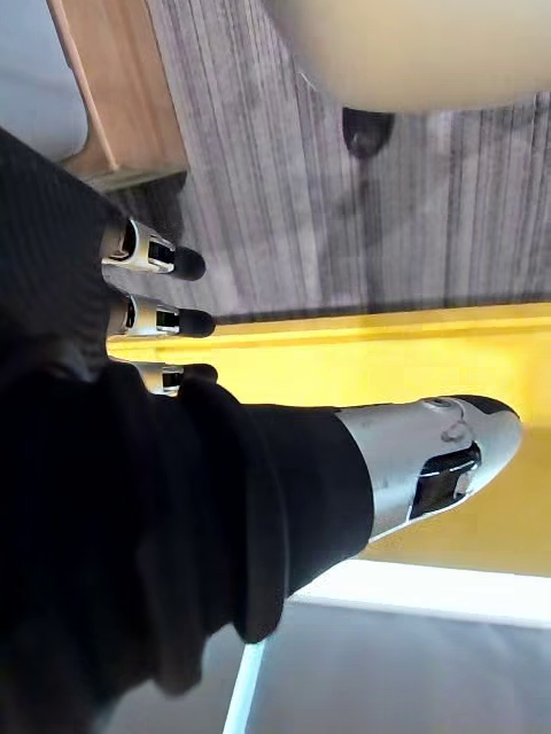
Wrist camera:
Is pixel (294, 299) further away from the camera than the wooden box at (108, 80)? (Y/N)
Y
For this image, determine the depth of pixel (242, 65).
50.0 cm
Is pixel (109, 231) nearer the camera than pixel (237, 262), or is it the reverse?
Pixel (109, 231)
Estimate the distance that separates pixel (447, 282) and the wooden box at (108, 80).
53.6 cm
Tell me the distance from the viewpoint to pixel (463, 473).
7.2 cm
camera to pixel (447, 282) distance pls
57.4 cm
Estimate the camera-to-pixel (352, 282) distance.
60.9 cm
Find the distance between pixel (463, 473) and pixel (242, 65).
63.8 cm
